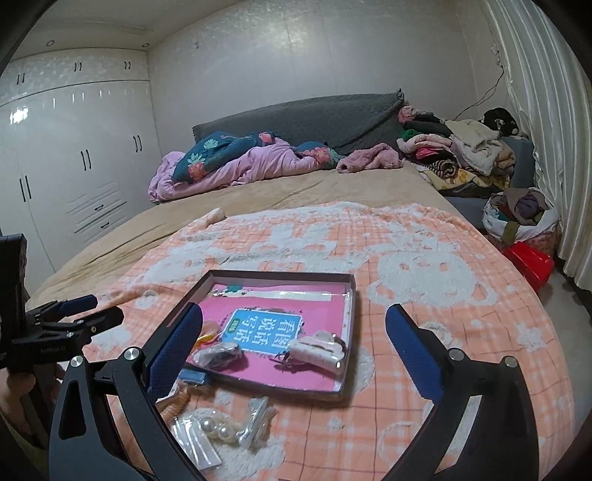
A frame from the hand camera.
The camera is separated from the point at x=248, y=360 by 292 mm.
The distance from the point at x=145, y=150 to the point at x=155, y=348 is 3098 mm.
Comparing the point at x=155, y=348 with the point at x=393, y=132, the nearer to the camera is the point at x=155, y=348.
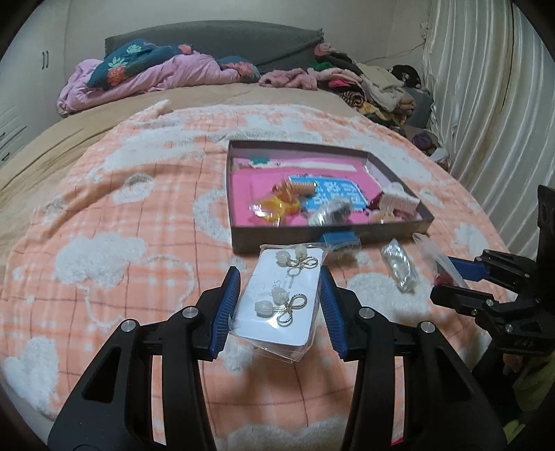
The camera is separated from the point at x=176, y=137 by 426 mm.
The distance from the point at x=297, y=402 to the point at x=293, y=398 is 6 mm.
Comparing the point at x=247, y=151 with the point at x=293, y=398, the nearer to the camera is the point at x=293, y=398.
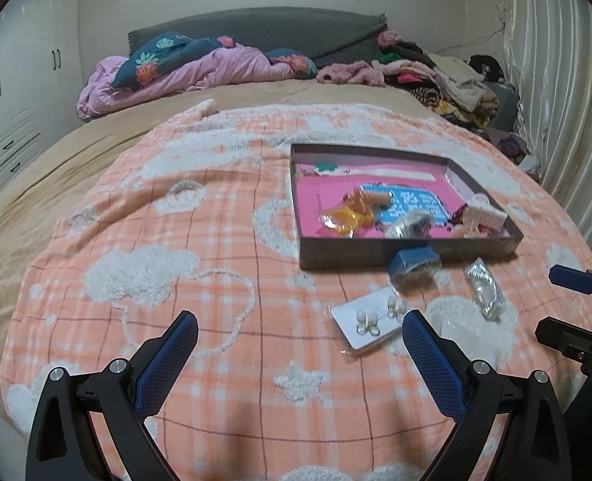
The camera is separated from the point at x=416, y=83 by 1299 mm.
The distance from the point at x=216, y=194 to the point at x=204, y=63 is 1278 mm.
Comparing the point at x=204, y=63 with the point at x=216, y=194, the nearer to the camera is the point at x=216, y=194.
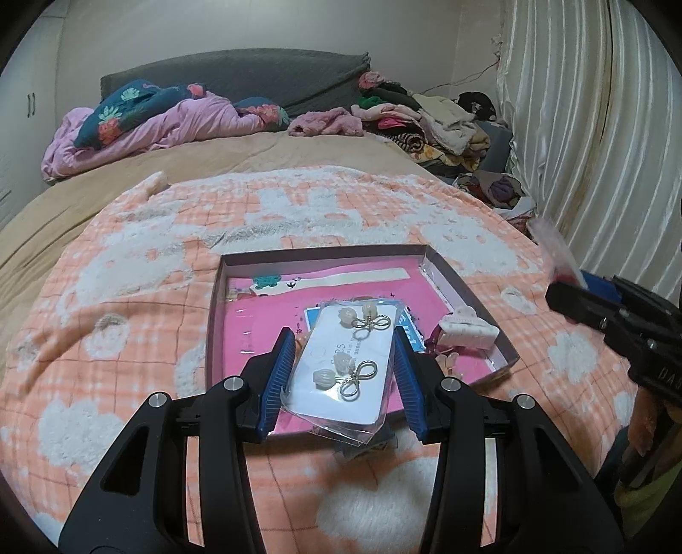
The camera is separated from the point at x=290, y=251 by 336 mm.
The distance from the point at x=260, y=419 to the point at x=362, y=483 is 161 mm.
Comparing the point at x=377, y=495 with the point at x=260, y=419, the nearer to the camera is the point at x=260, y=419.
